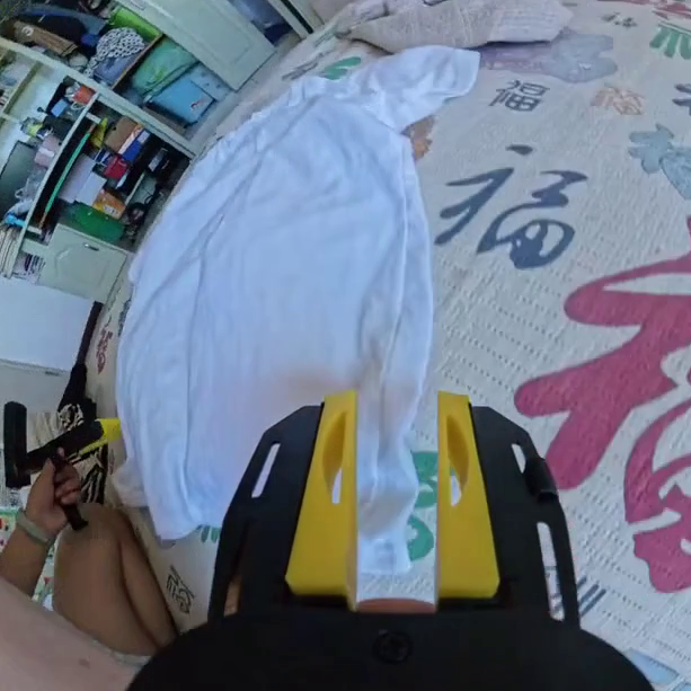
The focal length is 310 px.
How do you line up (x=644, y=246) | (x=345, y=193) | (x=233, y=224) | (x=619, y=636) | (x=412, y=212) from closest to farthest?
(x=619, y=636), (x=644, y=246), (x=412, y=212), (x=345, y=193), (x=233, y=224)

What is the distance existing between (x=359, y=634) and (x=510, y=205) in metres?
0.229

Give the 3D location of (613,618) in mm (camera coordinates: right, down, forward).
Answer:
(135, 137, 81)

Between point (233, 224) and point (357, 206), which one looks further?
point (233, 224)

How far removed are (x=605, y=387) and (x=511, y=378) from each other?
5.2 centimetres

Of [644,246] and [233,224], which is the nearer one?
[644,246]

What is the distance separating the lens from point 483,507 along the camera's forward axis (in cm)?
6.3

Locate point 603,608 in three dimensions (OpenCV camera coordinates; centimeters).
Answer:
(12.9, 13.1, 8.7)

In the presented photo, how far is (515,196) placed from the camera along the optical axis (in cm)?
18.3

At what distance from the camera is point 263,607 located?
49 millimetres

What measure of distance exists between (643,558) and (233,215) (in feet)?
1.566

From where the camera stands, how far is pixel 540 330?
15.1 cm

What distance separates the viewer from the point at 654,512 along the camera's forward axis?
90mm

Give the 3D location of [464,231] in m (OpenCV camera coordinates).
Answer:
(0.076, -0.078, 0.195)

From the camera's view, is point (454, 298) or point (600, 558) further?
point (454, 298)

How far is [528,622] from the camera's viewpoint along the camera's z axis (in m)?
0.034

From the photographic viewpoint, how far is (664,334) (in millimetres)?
112

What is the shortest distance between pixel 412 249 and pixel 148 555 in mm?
501

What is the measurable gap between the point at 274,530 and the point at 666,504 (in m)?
0.178

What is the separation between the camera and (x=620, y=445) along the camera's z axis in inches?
4.38

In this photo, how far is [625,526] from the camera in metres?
0.097

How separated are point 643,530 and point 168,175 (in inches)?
85.28

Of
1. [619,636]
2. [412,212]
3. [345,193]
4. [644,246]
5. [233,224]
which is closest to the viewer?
[619,636]
